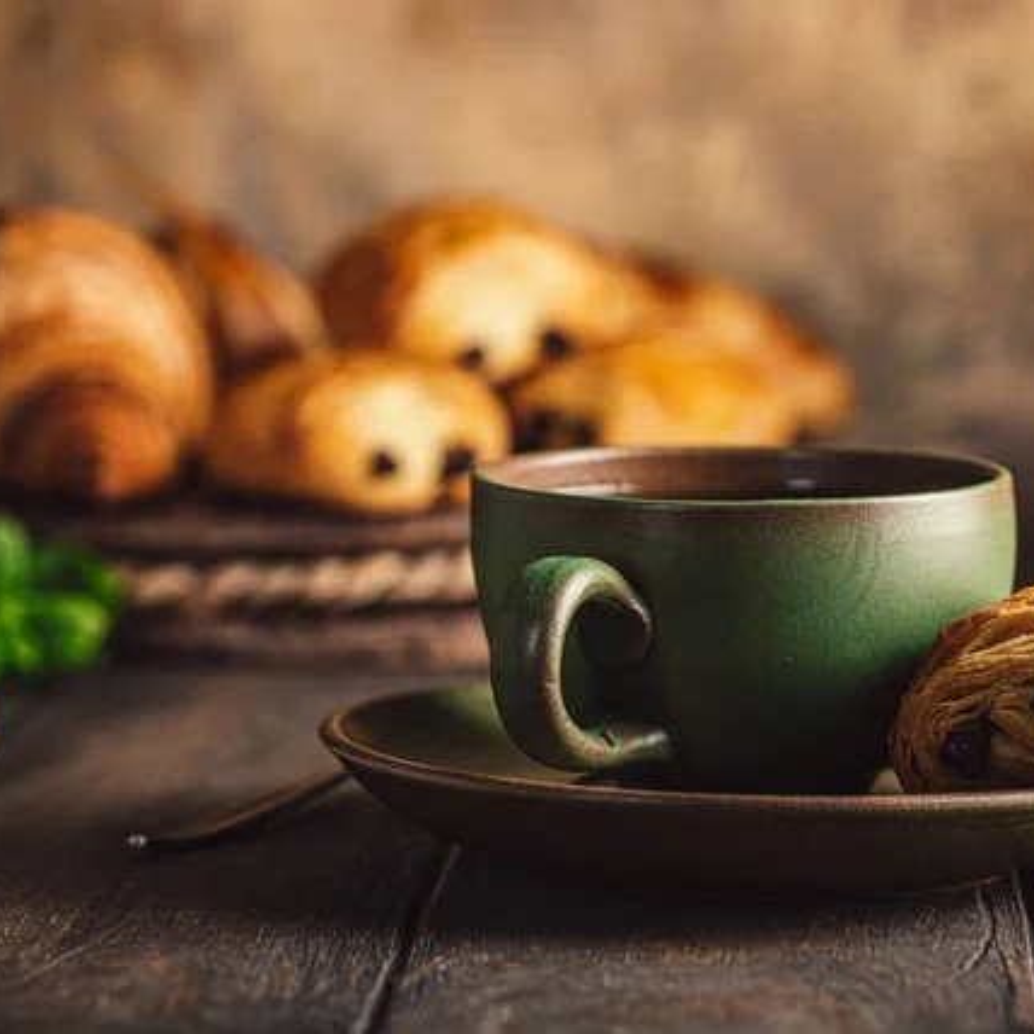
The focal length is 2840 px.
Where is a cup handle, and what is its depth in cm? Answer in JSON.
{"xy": [542, 663], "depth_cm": 47.7}
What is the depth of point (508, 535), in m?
0.51
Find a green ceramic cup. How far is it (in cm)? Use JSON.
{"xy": [725, 600], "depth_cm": 49.8}
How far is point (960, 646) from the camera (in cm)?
50.1
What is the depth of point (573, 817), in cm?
47.2
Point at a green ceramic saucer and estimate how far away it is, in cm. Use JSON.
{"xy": [721, 829], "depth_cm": 46.9}
